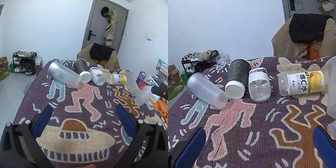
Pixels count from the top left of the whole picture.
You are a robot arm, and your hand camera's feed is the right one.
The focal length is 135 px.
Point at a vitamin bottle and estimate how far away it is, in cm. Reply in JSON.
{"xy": [302, 84], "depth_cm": 35.2}
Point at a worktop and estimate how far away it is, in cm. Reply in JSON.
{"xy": [236, 157], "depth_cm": 25.8}
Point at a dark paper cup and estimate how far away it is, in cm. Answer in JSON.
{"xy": [237, 78], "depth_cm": 41.1}
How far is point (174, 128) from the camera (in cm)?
34.6
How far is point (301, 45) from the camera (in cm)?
94.1
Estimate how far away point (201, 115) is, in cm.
38.9
